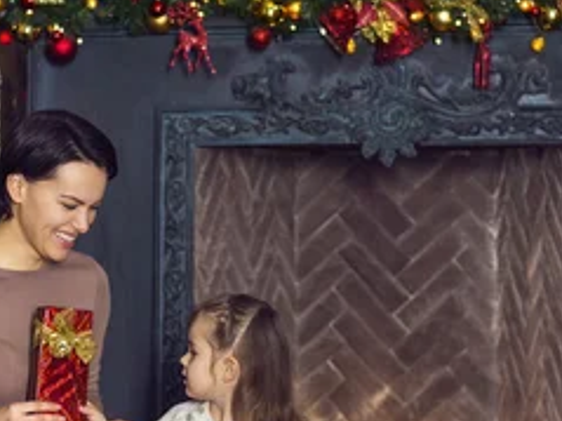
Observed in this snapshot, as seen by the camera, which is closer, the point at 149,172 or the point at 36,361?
the point at 36,361

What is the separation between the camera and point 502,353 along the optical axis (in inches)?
226

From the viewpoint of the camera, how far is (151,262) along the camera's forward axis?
5351 millimetres

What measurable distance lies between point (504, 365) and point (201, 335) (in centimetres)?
157

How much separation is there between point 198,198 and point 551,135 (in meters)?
0.91

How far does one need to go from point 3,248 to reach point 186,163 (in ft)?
3.20

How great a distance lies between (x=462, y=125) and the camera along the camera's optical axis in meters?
5.38

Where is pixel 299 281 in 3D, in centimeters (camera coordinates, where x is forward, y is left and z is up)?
(586, -5, -20)

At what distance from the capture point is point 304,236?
5858 mm

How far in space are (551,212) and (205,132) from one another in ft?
3.02

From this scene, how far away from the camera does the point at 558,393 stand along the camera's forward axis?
546 cm

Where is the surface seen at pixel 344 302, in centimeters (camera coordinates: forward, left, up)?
(583, -17, -25)

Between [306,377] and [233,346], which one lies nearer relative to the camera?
[233,346]

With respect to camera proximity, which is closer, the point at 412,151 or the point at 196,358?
the point at 196,358

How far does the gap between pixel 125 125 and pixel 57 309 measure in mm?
1204

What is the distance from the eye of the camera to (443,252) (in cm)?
579

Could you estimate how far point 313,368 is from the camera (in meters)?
5.81

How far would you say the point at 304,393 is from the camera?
581 cm

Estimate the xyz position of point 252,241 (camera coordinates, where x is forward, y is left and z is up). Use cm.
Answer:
(566, 8, -8)

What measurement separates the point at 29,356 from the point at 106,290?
29cm

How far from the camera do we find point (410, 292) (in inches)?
229
